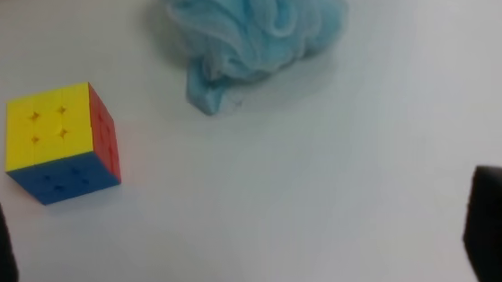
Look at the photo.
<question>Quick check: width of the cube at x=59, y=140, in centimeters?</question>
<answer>About 6.7 cm</answer>
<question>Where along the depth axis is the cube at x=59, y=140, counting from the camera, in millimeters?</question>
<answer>About 285 mm</answer>
